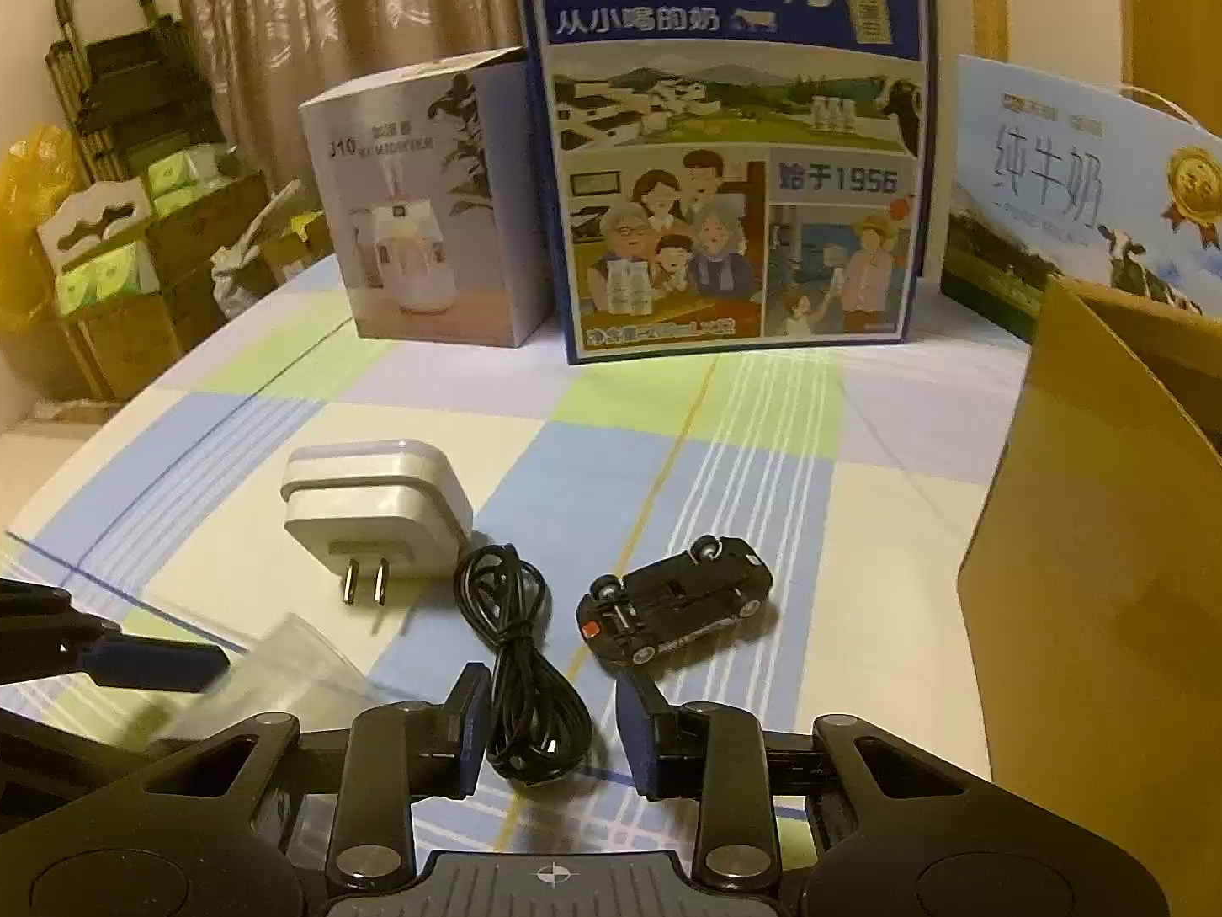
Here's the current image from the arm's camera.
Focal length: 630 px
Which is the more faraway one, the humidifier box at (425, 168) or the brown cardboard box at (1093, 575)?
the humidifier box
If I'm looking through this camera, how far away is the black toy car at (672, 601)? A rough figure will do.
202 millimetres
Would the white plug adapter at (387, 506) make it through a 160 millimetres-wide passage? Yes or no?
yes
